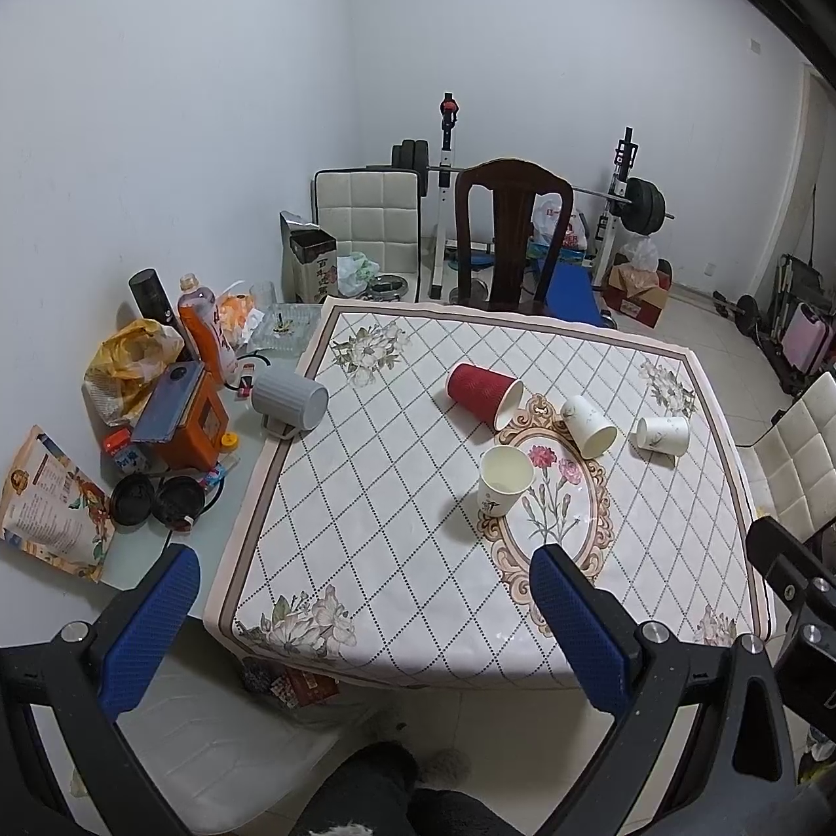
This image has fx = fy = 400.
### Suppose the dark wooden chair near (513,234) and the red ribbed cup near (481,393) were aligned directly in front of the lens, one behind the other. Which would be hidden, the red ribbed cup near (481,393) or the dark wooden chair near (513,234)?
The dark wooden chair

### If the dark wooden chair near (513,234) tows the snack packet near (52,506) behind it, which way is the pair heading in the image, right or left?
Right

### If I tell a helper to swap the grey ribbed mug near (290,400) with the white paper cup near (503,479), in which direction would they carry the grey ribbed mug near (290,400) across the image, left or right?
Right

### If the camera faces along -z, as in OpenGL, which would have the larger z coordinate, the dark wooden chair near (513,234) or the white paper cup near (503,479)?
The white paper cup

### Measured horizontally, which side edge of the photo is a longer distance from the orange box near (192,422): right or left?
Right

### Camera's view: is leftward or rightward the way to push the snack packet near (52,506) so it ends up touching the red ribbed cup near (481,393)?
Rightward

